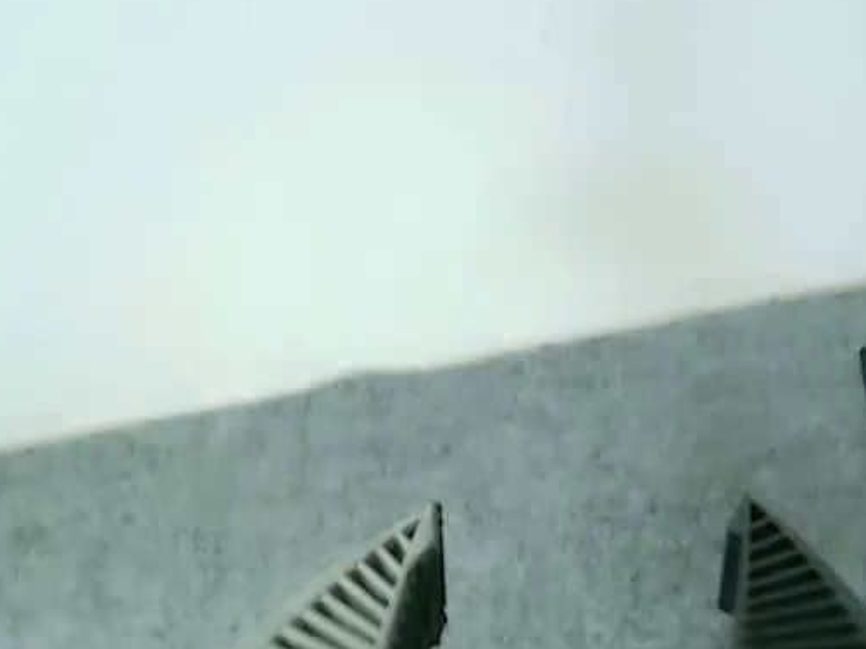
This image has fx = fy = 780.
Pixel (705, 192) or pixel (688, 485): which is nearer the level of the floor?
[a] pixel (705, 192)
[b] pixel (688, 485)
b
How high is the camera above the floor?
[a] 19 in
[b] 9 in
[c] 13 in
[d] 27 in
c
